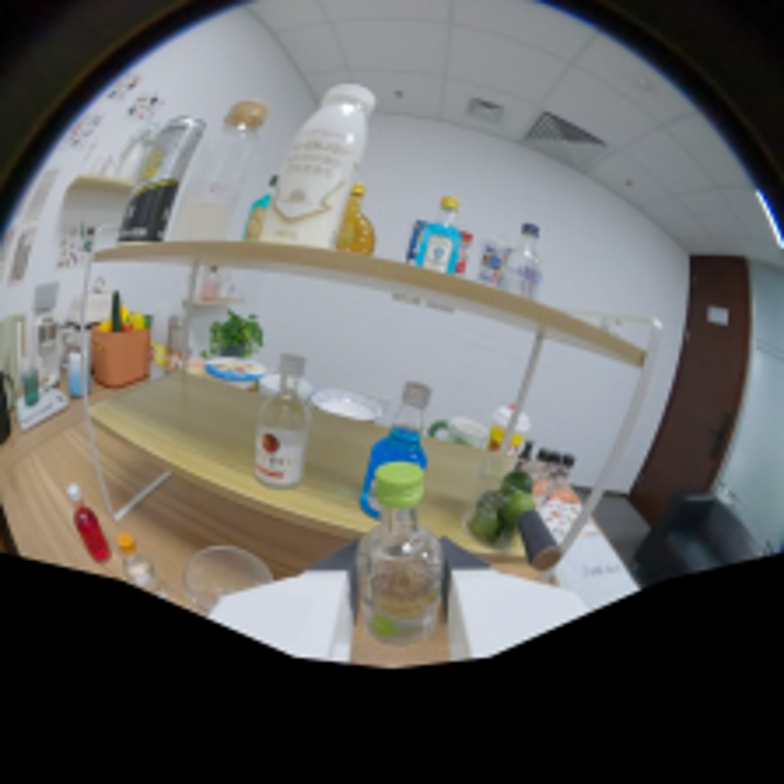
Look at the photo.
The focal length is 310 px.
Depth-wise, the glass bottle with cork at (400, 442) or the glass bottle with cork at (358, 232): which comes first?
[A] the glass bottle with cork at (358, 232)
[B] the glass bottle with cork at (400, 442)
[B] the glass bottle with cork at (400, 442)
